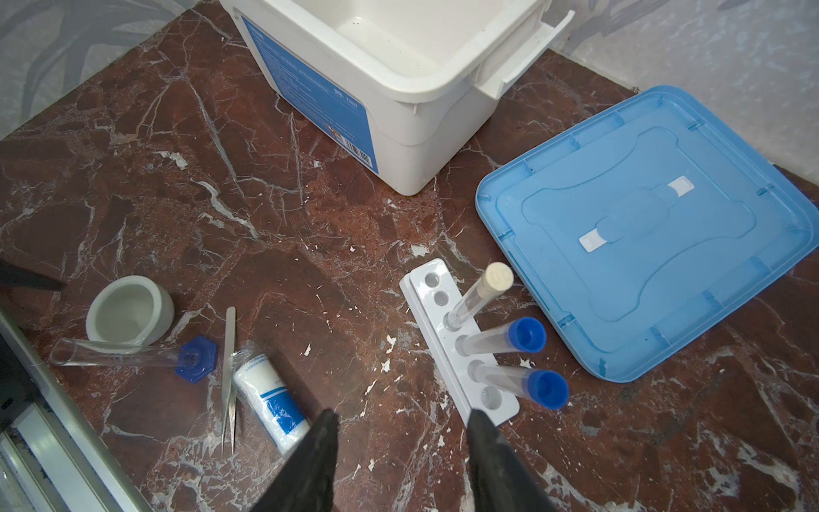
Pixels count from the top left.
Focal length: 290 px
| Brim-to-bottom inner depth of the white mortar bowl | 0.025 m |
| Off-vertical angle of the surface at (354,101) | 6 deg |
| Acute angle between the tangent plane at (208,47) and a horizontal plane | 0 deg |
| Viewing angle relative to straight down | 20 deg |
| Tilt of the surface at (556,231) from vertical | 89 deg |
